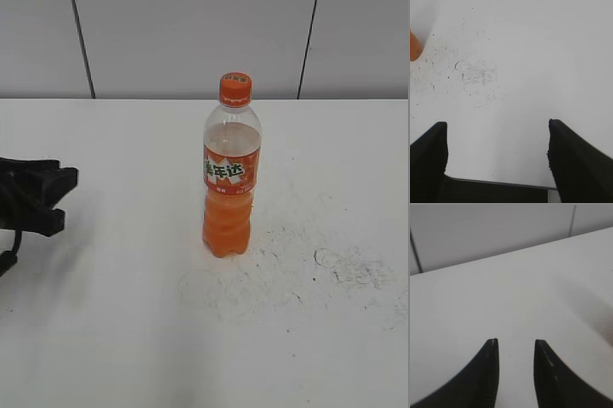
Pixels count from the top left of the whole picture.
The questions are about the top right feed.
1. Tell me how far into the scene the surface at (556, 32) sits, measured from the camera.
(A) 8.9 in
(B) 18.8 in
B
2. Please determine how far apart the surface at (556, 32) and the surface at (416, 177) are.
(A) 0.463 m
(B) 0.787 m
A
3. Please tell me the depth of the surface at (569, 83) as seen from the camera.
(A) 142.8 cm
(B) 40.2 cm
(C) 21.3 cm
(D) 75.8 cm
B
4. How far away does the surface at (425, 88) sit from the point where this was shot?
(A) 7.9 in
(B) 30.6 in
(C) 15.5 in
C
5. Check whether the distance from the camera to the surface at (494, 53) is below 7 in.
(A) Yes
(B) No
B
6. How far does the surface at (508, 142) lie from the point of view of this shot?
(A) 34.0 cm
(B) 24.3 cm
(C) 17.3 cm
A
